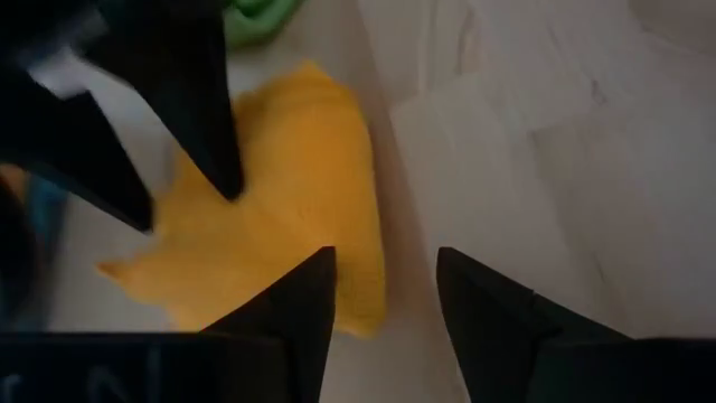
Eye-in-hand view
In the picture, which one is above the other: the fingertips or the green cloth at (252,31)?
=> In the picture, the green cloth at (252,31) is above the fingertips.
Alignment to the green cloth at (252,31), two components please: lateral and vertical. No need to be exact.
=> Move 69 millimetres left and 77 millimetres up to align with the green cloth.
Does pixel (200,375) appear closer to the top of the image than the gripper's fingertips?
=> No.
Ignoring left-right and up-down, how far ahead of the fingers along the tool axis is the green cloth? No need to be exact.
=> 116 millimetres from the fingertips.
